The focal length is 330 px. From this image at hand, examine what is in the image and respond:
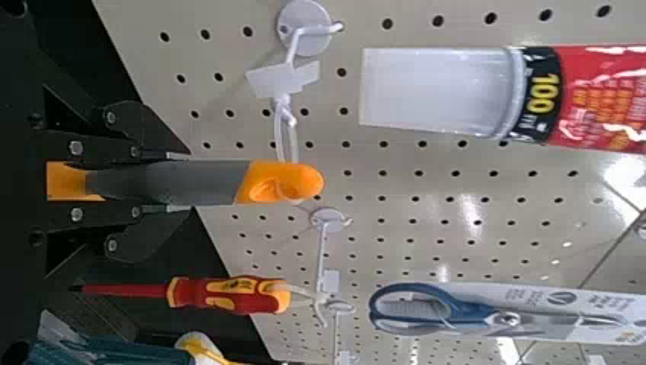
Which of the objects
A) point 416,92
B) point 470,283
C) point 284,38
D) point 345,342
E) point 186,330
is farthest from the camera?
point 186,330

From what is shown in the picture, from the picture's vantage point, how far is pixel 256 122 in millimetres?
253

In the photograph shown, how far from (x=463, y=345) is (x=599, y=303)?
301mm

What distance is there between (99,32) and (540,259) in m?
0.428

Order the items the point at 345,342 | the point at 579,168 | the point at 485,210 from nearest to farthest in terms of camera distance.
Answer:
1. the point at 579,168
2. the point at 485,210
3. the point at 345,342

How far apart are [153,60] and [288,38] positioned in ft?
0.327

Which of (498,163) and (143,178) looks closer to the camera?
(143,178)

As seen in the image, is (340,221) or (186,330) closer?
(340,221)

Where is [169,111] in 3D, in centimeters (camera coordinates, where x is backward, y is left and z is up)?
(-25.5, 12.0, 5.8)

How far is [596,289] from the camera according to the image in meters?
0.349

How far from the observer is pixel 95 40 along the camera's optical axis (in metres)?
0.241

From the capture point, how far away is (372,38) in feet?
0.663

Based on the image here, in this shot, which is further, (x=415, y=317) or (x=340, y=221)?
(x=340, y=221)

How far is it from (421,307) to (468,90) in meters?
0.178

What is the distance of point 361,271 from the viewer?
372 millimetres

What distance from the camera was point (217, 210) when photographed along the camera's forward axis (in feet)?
1.077

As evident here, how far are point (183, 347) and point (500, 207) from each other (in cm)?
36.4

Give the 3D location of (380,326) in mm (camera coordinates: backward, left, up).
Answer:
(-268, -45, -114)

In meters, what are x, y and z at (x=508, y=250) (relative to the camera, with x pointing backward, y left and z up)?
(-0.321, -0.179, -0.063)

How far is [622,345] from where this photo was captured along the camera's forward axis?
0.431 meters

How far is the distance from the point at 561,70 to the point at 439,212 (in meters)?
0.198

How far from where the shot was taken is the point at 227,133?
0.863 ft

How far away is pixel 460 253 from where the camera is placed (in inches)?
13.03
